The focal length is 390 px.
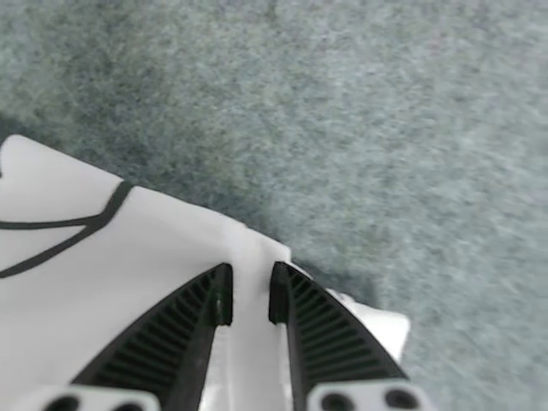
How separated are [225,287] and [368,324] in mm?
51

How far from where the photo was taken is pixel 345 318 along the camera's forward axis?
3.92 inches

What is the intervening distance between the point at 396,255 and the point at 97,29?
13.5 cm

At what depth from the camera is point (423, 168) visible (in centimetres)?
14.1

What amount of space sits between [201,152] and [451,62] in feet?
0.322

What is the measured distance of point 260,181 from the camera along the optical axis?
138 millimetres

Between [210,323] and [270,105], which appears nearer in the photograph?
[210,323]

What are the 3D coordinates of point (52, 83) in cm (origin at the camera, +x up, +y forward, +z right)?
(4.2, 13.9, -7.7)

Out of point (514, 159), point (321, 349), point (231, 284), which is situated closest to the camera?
point (321, 349)

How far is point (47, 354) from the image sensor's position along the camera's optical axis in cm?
13.0

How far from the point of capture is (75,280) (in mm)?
133

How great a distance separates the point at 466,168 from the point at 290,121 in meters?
0.066

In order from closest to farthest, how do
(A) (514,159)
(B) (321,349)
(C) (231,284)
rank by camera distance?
(B) (321,349)
(C) (231,284)
(A) (514,159)

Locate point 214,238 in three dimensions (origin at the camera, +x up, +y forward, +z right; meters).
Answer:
(-0.013, 0.132, -0.018)

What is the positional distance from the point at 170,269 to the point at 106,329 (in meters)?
0.029

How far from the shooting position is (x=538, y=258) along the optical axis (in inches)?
5.46

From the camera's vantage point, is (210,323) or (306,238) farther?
(306,238)

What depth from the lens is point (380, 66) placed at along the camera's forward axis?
0.144 metres

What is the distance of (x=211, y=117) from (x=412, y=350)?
4.22 inches

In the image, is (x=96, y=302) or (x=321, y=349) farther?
(x=96, y=302)

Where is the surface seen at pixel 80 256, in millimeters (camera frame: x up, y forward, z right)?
(-19, 134, -65)

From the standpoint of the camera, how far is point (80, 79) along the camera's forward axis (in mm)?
140

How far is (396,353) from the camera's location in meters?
0.131
